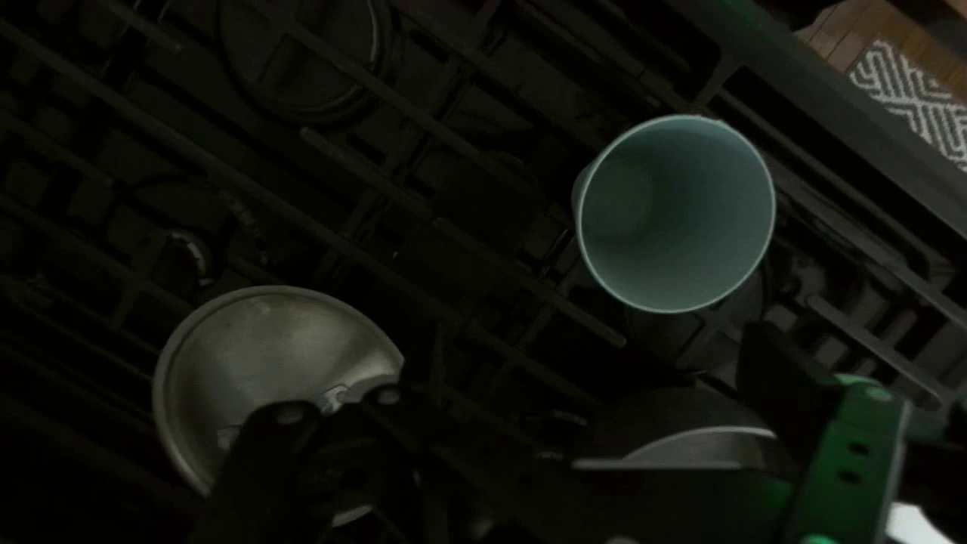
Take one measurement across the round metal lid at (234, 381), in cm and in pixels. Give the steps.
Physical size ≈ 17.2 cm
Edge pixels: (158, 427), (355, 310)
Size in the image = √((355 − 158)² + (427 − 310)²) = 229 px
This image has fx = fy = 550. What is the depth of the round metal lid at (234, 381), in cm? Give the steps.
Depth = focal length × physical size ÷ size in the image = 550 × 17.2 ÷ 229 = 41.3 cm
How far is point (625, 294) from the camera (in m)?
0.277
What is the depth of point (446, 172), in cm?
41.0
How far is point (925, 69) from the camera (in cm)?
116.4
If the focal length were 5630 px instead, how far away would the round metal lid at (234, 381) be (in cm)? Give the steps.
Depth = focal length × physical size ÷ size in the image = 5630 × 17.2 ÷ 229 = 422.9 cm
